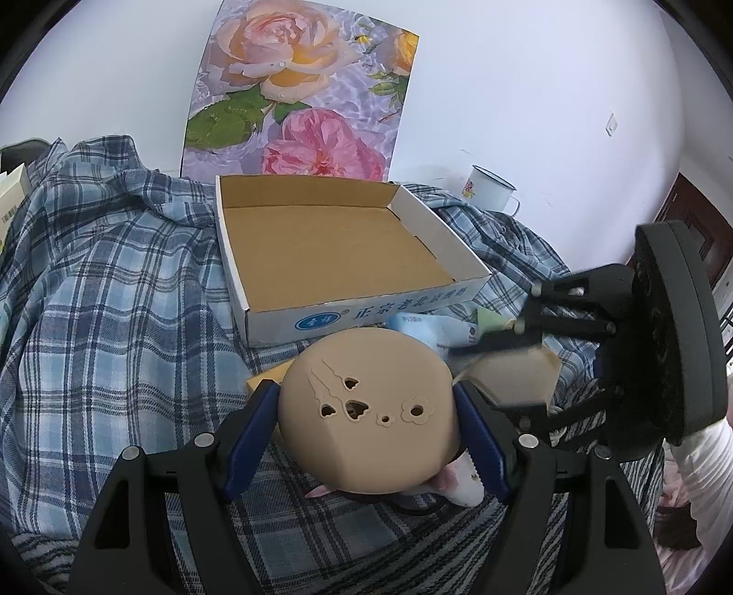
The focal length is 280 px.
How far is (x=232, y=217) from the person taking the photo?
0.254 meters

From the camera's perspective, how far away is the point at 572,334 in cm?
13.5

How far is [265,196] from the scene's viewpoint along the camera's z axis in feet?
0.898

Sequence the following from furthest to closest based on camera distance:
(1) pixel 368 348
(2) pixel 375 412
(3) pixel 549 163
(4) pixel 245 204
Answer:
(3) pixel 549 163
(4) pixel 245 204
(1) pixel 368 348
(2) pixel 375 412

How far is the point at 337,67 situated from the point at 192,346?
14.91 inches

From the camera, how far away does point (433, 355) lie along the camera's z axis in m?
0.127

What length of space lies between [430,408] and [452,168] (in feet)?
2.006

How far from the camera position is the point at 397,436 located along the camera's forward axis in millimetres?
96

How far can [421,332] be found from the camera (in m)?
0.178

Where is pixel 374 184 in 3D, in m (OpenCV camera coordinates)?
(0.011, -0.159, 0.334)

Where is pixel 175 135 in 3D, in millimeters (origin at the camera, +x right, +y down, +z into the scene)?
(-290, -264, 292)

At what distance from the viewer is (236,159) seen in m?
0.295

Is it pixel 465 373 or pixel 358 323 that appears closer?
pixel 465 373

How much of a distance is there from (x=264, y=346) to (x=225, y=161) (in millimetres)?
270

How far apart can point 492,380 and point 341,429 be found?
120mm

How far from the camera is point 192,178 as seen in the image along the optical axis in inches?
11.06

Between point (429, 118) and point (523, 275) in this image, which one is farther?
point (429, 118)

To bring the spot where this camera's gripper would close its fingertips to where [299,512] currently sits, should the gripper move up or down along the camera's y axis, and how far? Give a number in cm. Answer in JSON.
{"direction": "down", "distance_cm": 6.2}

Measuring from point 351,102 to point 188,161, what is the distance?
232 millimetres

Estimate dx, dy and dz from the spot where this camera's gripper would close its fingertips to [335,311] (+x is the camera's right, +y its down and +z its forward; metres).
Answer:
(-0.019, -0.033, 0.047)

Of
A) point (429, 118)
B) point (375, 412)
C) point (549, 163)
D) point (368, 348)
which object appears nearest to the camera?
point (375, 412)

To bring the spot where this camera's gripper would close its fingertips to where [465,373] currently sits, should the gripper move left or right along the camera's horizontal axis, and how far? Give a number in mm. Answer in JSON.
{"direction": "right", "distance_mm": 64}

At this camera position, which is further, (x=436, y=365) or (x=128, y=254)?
(x=128, y=254)

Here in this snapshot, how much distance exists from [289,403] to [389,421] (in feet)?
0.131

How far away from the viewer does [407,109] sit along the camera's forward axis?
42.5cm

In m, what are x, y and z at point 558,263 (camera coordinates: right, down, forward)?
(0.369, -0.087, 0.444)

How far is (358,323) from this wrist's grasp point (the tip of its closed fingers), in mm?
78
